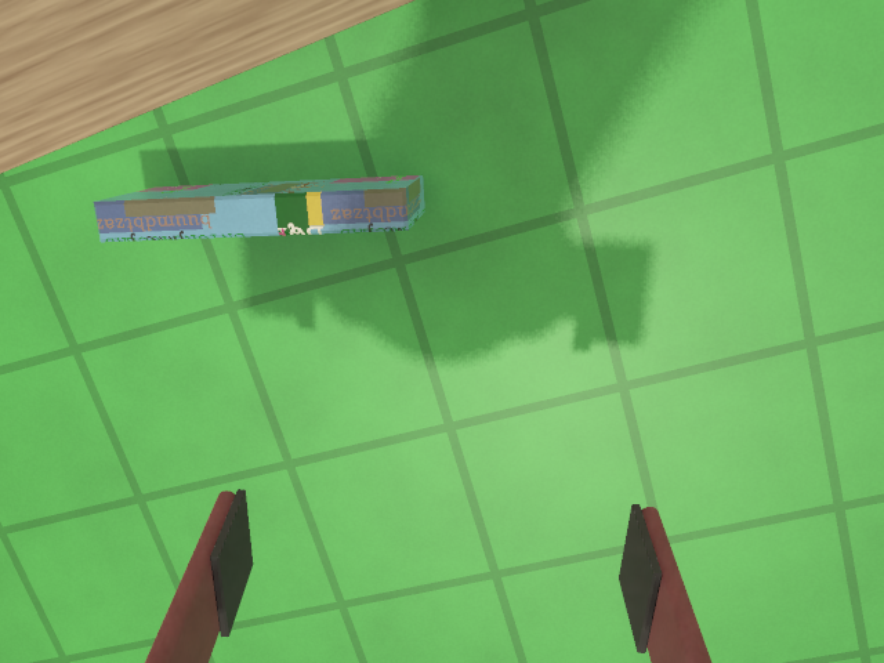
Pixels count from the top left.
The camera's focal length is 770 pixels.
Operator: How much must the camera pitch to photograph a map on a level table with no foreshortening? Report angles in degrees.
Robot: 17
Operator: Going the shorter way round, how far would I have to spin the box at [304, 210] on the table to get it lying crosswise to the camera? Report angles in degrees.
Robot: 3
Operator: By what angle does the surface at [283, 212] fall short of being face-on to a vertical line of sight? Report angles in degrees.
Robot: 0
